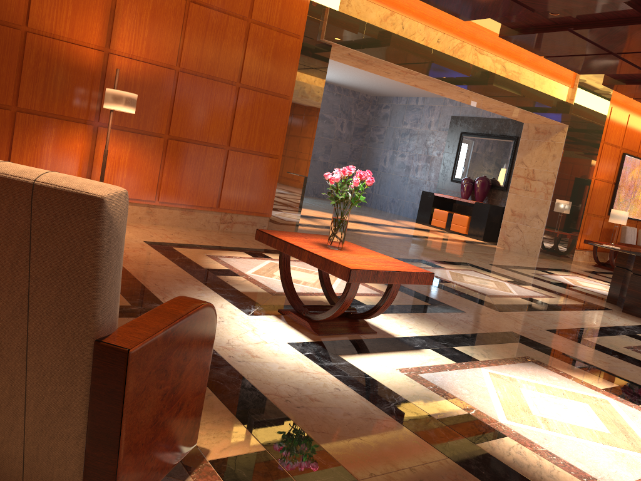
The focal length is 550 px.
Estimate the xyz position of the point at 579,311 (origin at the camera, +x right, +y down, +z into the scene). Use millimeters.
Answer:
(2932, 1054, 6268)

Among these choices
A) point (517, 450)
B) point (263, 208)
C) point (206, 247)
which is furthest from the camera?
point (263, 208)

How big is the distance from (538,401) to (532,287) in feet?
14.6

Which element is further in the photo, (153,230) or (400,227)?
(400,227)

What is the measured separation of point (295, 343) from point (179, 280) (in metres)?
1.39

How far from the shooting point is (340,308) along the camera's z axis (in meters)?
3.55

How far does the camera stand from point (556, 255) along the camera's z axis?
38.6 ft

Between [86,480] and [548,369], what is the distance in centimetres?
326

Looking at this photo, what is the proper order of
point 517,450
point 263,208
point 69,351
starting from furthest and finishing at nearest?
point 263,208 > point 517,450 > point 69,351

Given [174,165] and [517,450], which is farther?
[174,165]

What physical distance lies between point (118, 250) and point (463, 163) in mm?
13810

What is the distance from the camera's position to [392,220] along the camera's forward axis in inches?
555

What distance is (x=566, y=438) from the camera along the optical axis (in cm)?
275

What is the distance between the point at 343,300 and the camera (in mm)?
3512

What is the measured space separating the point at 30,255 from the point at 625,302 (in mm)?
6995

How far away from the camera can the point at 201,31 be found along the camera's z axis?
656 cm

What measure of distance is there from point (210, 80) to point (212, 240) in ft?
6.41

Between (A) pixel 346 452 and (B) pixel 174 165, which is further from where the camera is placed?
(B) pixel 174 165

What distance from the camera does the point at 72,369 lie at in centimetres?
144

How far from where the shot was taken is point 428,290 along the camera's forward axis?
5.85 meters

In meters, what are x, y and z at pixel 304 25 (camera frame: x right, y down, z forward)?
(-0.21, -2.55, 7.35)

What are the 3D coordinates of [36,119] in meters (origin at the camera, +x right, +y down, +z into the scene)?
(-2.94, -1.02, 5.75)

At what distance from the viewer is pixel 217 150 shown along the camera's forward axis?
696 centimetres
